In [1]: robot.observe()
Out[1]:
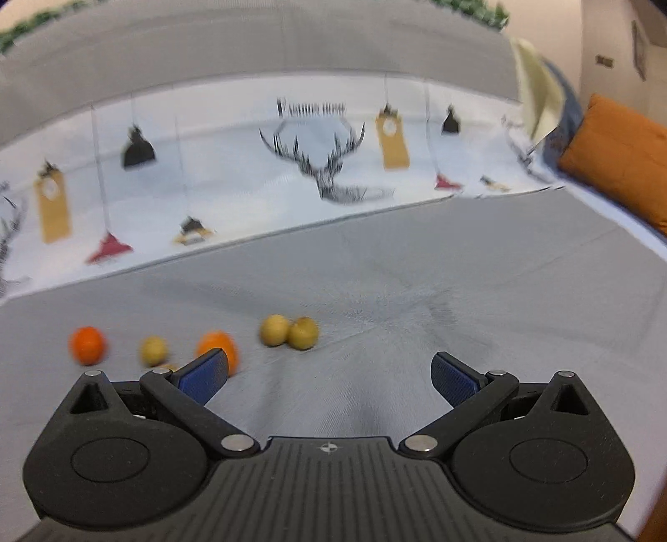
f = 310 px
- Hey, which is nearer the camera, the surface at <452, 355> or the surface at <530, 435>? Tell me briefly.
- The surface at <530, 435>.
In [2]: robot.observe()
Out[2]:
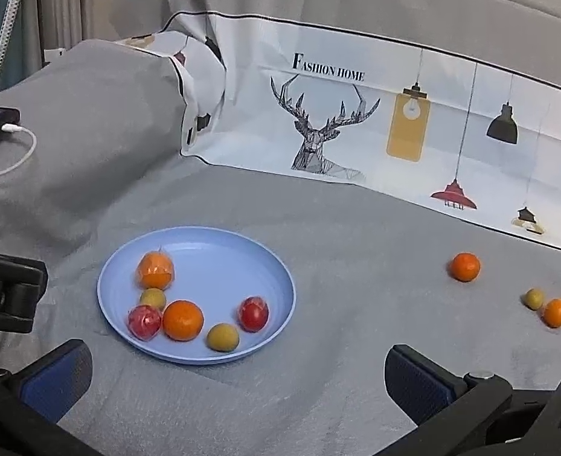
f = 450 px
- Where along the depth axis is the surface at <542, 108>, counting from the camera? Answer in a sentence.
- That's 674 mm.
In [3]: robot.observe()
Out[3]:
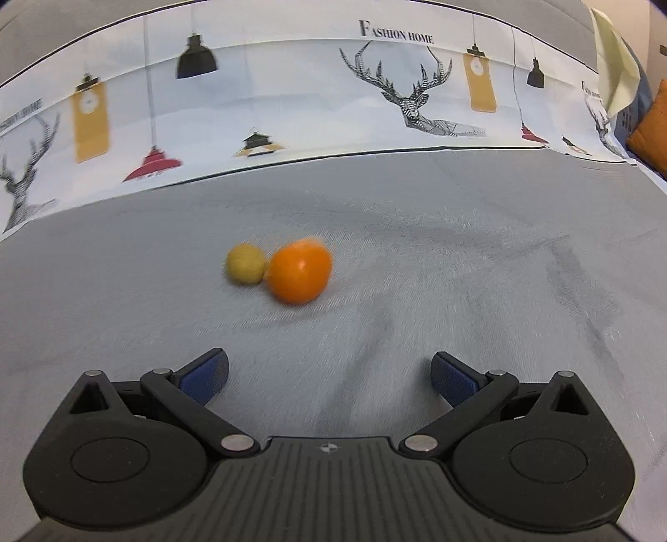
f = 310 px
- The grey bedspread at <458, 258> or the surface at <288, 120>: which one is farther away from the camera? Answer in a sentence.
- It's the surface at <288, 120>.
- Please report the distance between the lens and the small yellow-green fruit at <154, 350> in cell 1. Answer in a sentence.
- It's roughly 223 mm from the lens.
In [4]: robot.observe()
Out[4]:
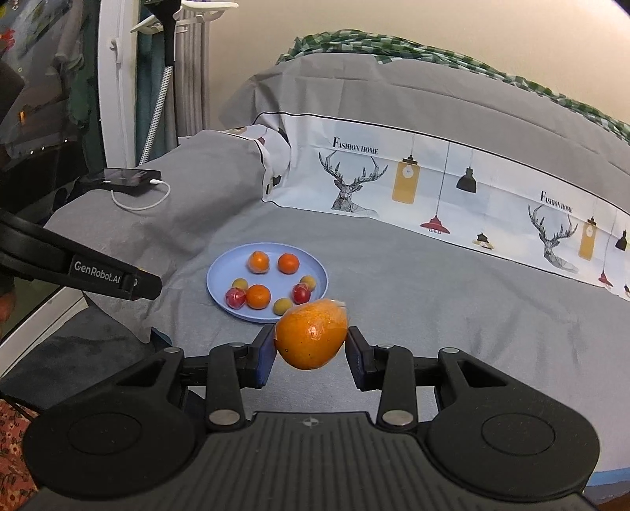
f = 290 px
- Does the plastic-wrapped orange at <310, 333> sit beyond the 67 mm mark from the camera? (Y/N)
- Y
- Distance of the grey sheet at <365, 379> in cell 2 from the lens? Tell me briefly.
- Looks like 397 mm.
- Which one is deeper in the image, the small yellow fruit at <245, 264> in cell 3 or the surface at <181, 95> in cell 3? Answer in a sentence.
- The surface at <181, 95> in cell 3 is deeper.
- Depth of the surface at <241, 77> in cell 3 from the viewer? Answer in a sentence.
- The camera is 336 mm from the surface at <241, 77> in cell 3.
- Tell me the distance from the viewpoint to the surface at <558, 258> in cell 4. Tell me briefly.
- Estimated at 620 mm.
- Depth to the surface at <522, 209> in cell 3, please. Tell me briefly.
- About 246 mm from the camera.
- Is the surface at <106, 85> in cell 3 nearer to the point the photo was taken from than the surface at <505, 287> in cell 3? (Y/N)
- N
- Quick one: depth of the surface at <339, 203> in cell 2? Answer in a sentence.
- It's roughly 659 mm from the lens.
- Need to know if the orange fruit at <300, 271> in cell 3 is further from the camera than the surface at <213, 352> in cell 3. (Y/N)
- Y
